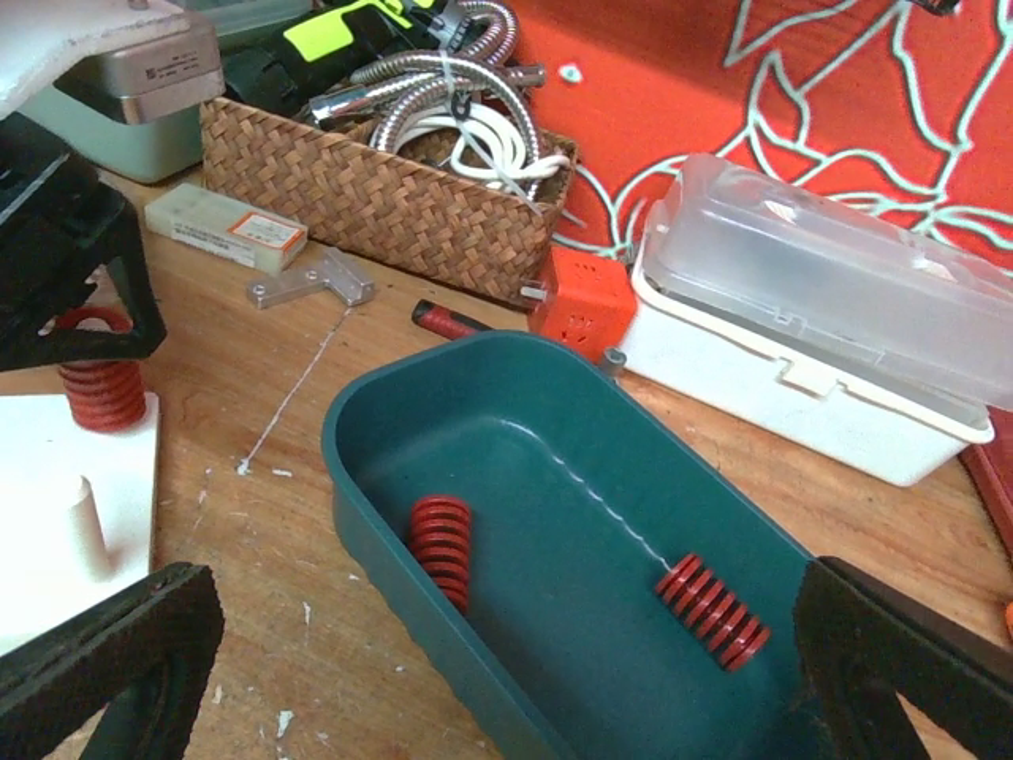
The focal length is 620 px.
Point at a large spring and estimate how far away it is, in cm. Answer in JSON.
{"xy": [106, 399], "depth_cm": 26.3}
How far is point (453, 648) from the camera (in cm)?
22.3
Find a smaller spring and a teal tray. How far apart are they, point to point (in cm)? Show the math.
Smaller spring: at (733, 634), depth: about 29.1 cm
Teal tray: at (572, 664), depth: about 28.1 cm
Difference in the image plane: about 7.9 cm
Depth difference = 29.1 - 28.1 = 1.0 cm
Straight-line distance = sqrt(difference in the image plane^2 + depth difference^2) = sqrt(7.9^2 + 1.0^2) = 8.0 cm
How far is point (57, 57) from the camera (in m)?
0.15
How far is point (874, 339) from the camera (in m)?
0.40
